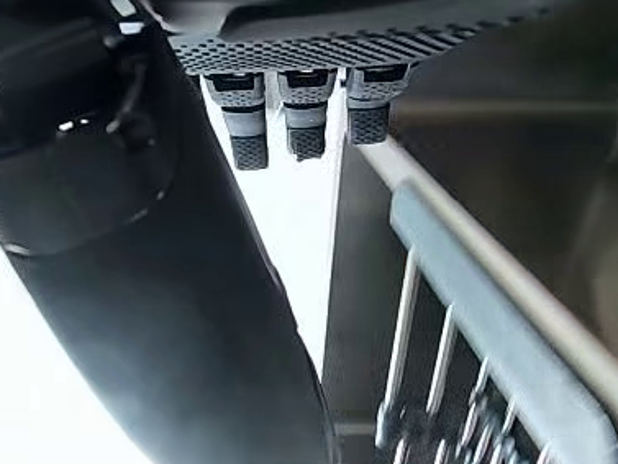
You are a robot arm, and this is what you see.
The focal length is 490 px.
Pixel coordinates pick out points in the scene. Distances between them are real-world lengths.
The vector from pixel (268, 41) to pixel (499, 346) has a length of 6.6 in.
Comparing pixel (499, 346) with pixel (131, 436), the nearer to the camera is pixel (131, 436).
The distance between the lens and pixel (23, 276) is 2.5 in.
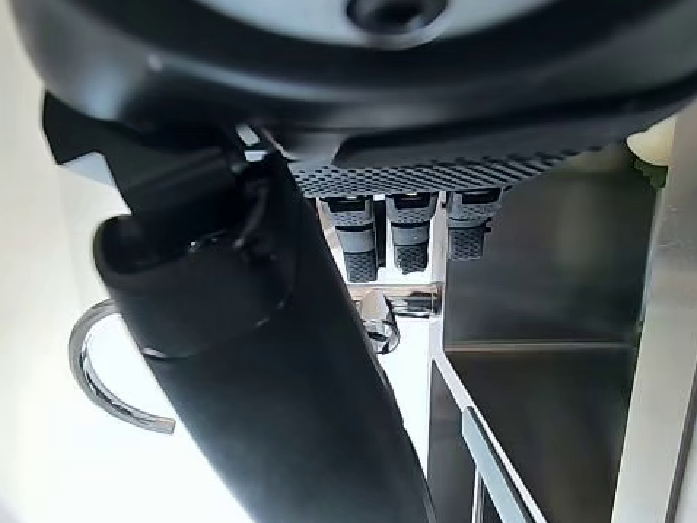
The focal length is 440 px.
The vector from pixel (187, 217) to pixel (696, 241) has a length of 4.7 in.
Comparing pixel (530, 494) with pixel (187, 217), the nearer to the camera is pixel (187, 217).
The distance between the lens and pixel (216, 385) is 2.6 in.
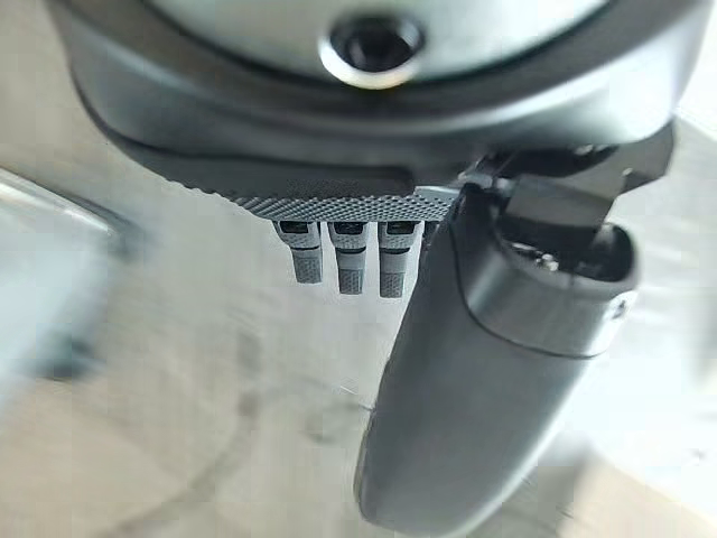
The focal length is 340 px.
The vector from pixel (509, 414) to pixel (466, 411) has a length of 0.3 in.
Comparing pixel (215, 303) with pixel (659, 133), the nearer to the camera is pixel (659, 133).
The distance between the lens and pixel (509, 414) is 2.8 in.
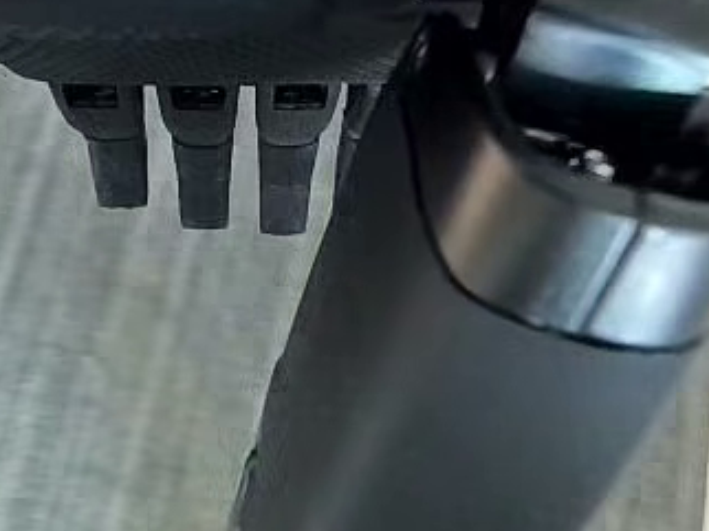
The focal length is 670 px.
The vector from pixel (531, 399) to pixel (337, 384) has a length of 0.8 in.
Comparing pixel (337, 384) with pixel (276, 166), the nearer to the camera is pixel (337, 384).
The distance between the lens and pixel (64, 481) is 23.3 in.
